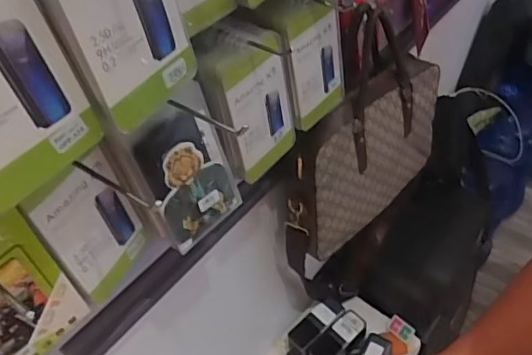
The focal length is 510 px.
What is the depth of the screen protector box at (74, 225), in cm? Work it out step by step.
Endpoints: (43, 186), (116, 286)
Real span ~ 11.4 cm
Span in pixels = sqrt((116 - 43)**2 + (286 - 186)**2) = 124 px
Depth = focal length * real span / span in pixels = 510 * 11.4 / 124 = 46.9 cm
